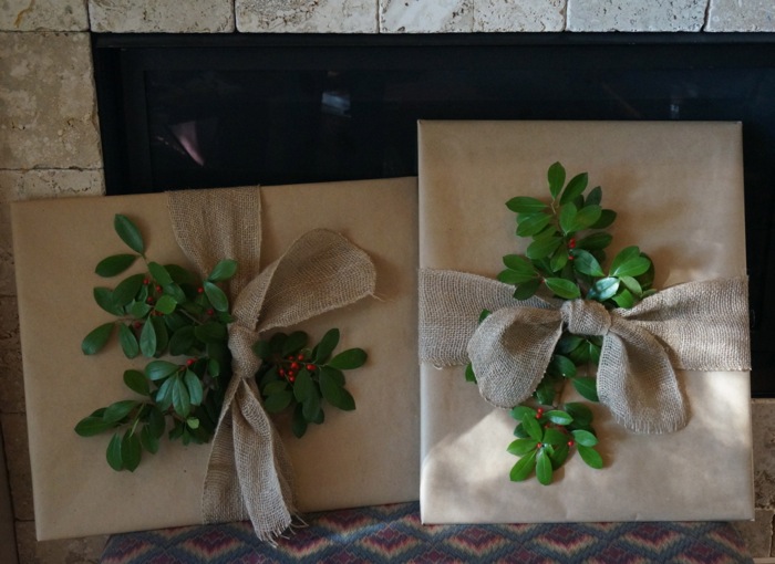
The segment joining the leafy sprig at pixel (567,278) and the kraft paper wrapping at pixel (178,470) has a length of 0.48 meters.
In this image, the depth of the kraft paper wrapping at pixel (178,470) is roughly 1.45 meters.
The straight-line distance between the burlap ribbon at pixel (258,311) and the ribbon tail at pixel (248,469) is 0.17 meters.
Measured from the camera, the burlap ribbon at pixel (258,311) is 1.41 meters away.
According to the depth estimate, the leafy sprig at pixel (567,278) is 1.41 meters from the camera.
